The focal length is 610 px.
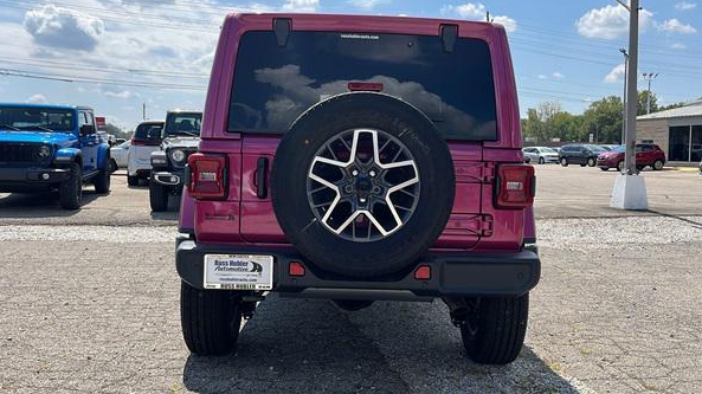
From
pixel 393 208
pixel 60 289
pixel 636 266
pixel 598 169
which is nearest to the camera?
pixel 393 208

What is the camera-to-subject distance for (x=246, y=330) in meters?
4.68

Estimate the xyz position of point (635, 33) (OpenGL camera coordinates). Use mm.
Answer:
(6147, 3535, -13155)

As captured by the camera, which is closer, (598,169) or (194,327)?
(194,327)

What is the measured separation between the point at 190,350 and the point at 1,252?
473cm

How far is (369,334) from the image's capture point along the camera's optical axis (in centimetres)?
465

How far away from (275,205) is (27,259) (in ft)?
17.3

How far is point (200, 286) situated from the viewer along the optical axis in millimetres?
3333

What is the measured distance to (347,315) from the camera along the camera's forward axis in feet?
16.9

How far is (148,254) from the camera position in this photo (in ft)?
24.8

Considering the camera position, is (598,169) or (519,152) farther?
(598,169)

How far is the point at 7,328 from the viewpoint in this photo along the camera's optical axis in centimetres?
463

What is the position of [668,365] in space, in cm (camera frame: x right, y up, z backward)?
(215, -114, -414)

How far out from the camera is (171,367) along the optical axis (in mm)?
3890

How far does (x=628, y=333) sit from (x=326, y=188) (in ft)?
10.1

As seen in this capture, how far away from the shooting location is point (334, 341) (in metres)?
4.46

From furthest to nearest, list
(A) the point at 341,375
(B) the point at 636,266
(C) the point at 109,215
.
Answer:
(C) the point at 109,215, (B) the point at 636,266, (A) the point at 341,375

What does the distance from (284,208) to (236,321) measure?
1355 mm

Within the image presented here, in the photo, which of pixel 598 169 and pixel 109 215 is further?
pixel 598 169

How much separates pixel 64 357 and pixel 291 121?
2.22 meters

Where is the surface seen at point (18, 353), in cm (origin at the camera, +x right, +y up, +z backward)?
(-223, -105, -410)

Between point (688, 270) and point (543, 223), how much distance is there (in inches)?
145

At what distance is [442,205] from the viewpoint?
3.13m
